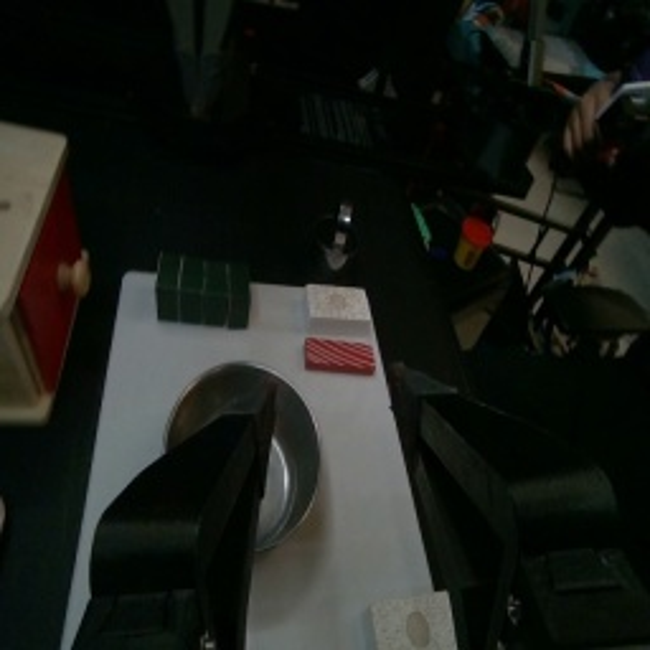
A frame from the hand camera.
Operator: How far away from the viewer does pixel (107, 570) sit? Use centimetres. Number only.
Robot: 6.8
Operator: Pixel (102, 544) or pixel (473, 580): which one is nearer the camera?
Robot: pixel (102, 544)
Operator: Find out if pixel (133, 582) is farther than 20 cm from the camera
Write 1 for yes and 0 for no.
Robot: 0
